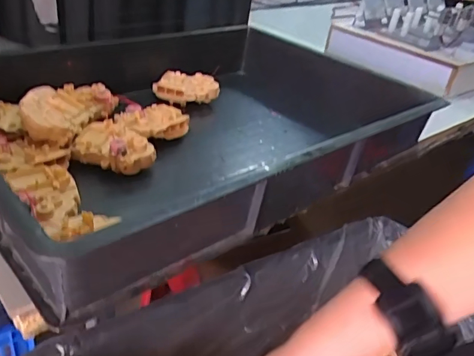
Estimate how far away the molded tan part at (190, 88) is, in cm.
78.2
